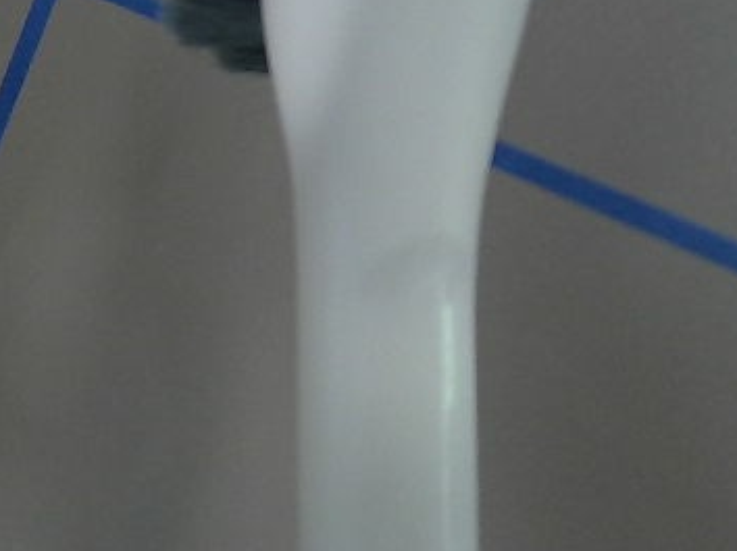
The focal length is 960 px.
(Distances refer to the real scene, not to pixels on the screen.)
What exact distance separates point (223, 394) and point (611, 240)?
0.537ft

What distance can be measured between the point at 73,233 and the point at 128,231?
25mm

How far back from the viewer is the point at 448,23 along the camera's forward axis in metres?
0.094

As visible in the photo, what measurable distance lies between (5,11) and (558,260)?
0.254 metres

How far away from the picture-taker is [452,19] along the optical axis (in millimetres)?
94

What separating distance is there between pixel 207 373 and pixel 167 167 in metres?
0.086

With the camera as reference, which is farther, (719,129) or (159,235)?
(159,235)

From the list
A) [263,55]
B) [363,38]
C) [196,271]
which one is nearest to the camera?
[363,38]

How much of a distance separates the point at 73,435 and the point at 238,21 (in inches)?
12.94

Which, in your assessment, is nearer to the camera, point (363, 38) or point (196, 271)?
point (363, 38)

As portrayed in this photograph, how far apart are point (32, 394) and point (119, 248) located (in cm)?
7.6

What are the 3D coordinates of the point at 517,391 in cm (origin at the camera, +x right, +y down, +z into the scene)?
(5.5, 4.3, 37.0)

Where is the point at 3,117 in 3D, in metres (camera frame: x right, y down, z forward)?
(-0.158, -0.068, 0.403)

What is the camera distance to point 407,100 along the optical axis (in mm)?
94

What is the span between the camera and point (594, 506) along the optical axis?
1.208ft

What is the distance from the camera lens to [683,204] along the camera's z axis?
35.1 cm

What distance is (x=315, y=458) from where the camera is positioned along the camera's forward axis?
101 millimetres

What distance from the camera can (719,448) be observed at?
0.357m

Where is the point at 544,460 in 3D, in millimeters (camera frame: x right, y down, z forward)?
(65, 69, 370)

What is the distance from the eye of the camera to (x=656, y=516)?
36.4 cm

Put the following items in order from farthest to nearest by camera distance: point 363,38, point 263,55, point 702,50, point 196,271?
point 196,271
point 702,50
point 263,55
point 363,38

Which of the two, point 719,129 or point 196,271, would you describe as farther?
point 196,271

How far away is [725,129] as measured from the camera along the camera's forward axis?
34.6 cm
